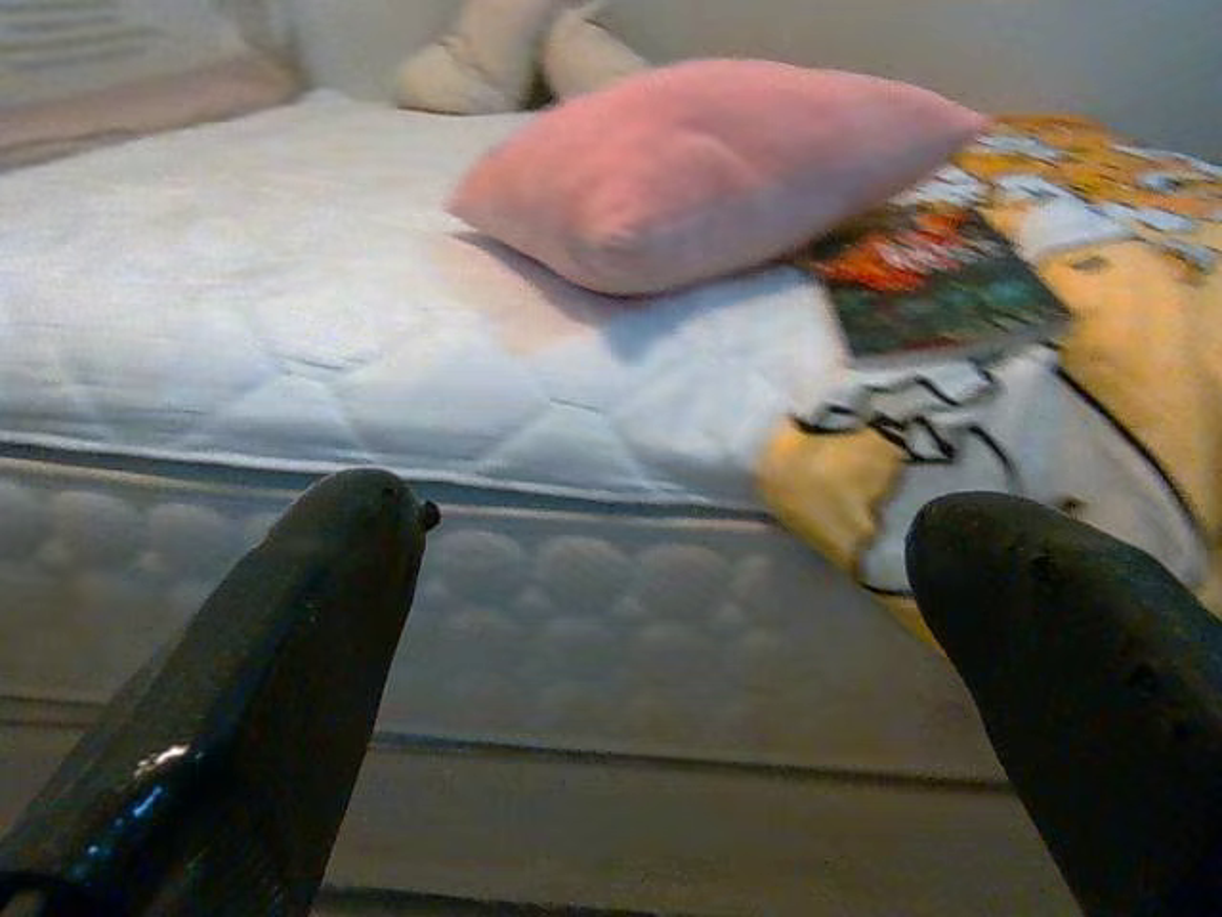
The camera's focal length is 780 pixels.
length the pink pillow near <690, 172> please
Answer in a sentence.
It comes to about 0.378m.
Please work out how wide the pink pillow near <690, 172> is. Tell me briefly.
About 0.161m.
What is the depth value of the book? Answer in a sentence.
The depth is 0.543m.
